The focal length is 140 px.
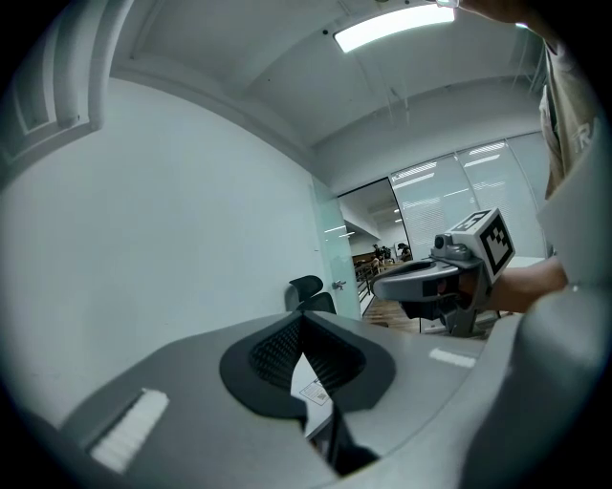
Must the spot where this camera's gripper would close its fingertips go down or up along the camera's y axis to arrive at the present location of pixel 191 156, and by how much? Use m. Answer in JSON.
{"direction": "up", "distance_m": 0.571}

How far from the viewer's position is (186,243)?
0.584 m

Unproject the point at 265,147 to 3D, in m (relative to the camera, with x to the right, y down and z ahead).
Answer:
(-0.389, -0.940, 1.242)

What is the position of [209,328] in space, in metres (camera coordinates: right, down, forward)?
(-0.465, 0.419, 0.570)

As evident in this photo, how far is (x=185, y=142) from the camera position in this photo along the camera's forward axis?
24.13 inches

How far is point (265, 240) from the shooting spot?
1015mm

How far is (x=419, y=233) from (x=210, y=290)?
7.700 ft

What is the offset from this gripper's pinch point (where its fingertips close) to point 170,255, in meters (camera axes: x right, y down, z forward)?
(-0.613, 0.004, 0.400)

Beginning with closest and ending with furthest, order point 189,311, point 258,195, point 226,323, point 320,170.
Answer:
point 189,311 → point 226,323 → point 258,195 → point 320,170

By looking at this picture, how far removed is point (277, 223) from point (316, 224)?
61.6 centimetres

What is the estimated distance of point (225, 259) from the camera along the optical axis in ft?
2.422

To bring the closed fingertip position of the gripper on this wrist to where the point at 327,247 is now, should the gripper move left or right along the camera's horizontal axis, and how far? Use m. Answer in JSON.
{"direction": "right", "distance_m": 0.267}

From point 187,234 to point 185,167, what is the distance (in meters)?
0.394

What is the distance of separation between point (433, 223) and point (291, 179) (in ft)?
6.479

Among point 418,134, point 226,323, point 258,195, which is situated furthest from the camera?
point 418,134

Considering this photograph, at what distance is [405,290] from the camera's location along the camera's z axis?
0.142m

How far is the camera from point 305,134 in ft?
7.220

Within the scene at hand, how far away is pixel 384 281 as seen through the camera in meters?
0.157

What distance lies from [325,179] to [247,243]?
213.4cm

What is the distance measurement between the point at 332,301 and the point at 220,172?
4.413ft

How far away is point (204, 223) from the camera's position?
2.220ft

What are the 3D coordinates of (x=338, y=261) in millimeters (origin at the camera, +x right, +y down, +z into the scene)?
(455, 248, 1888)

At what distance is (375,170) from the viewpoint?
2.013m

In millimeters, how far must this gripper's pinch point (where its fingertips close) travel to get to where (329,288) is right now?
1524

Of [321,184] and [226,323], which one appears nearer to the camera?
[226,323]

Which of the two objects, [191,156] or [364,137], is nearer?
[191,156]

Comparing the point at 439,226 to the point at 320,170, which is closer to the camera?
the point at 439,226
